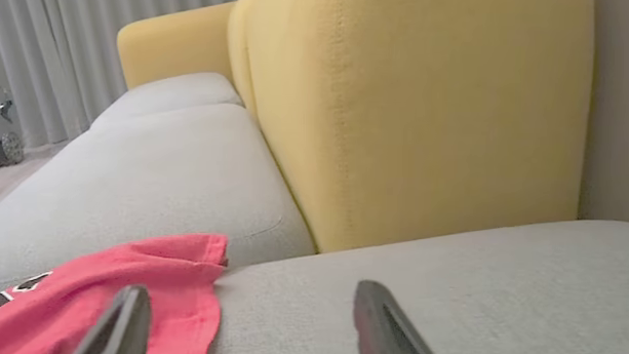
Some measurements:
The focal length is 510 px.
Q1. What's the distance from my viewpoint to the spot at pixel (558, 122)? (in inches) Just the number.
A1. 23.9

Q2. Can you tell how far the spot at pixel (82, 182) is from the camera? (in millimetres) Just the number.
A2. 846

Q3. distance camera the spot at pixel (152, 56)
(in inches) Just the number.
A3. 109.7

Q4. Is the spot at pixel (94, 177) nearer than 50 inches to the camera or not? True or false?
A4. true

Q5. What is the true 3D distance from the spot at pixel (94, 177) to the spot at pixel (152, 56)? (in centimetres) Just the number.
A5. 208.6

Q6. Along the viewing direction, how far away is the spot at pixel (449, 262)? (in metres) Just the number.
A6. 0.426

